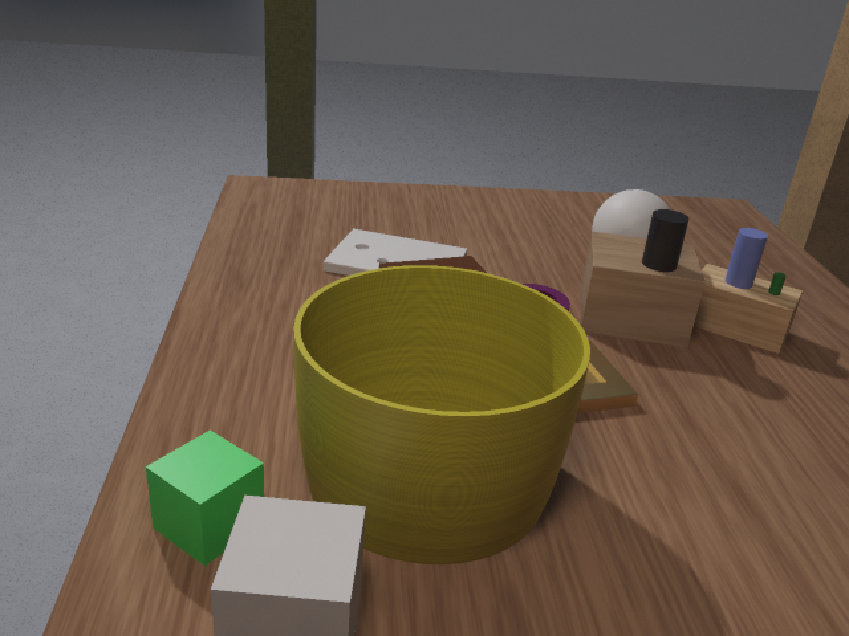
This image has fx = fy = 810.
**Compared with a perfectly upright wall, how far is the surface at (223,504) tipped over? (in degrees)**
0

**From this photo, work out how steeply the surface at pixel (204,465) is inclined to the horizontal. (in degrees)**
0

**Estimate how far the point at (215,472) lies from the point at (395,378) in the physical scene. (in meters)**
0.136

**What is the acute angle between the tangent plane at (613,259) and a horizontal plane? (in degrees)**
0

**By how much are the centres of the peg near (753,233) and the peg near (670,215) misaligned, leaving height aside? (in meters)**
0.069

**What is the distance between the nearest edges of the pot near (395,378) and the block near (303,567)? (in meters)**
0.017

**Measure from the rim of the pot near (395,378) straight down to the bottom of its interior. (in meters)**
0.086

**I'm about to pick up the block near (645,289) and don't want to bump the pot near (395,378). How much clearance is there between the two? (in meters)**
0.132

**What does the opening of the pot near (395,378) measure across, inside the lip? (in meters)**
0.134

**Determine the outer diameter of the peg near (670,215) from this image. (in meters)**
0.024

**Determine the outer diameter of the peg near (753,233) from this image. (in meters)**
0.020

